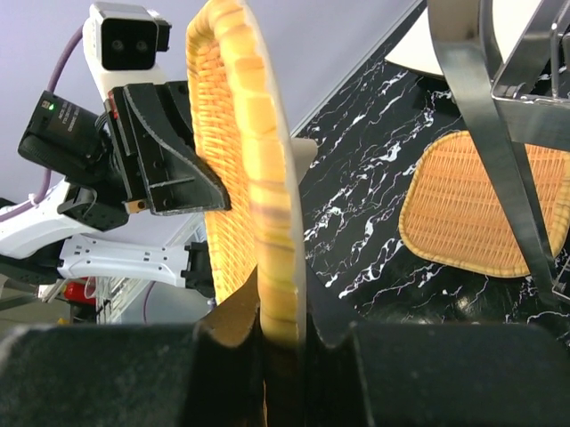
[request] Compute the distance along the gripper's forward axis from the finger tips to the woven plate located at (454,224).
[reply] 20.9 centimetres
[request] Does the end effector need a leftward or rightward shift to align with the woven plate located at (454,224)?
[reply] Right
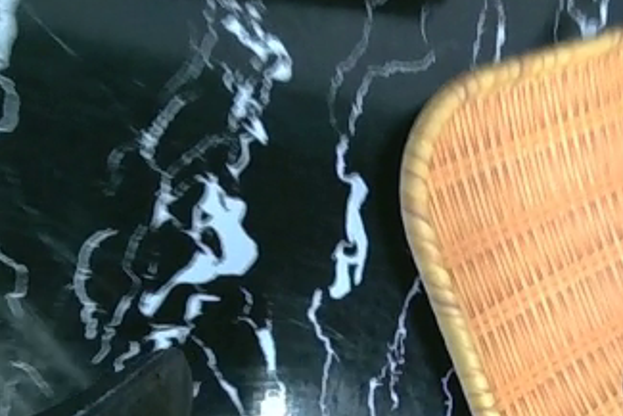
[request] Compute the distance along the gripper's forward axis from the finger tips to the woven plate located at (595,217).
[reply] 17.1 centimetres
[request] Does the end effector need a leftward or rightward shift to align with the woven plate located at (595,217)?
[reply] Right
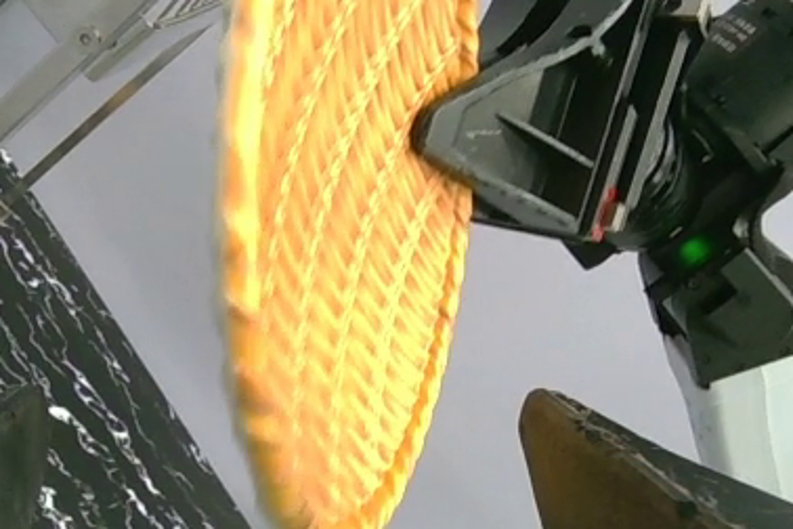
[request] Compute the distance along the gripper's forward axis from the finger tips to the woven plate located at (351,19).
[reply] 9.5 centimetres
[request] Does the end effector need a leftward or rightward shift to align with the woven plate located at (351,19)?
[reply] Right
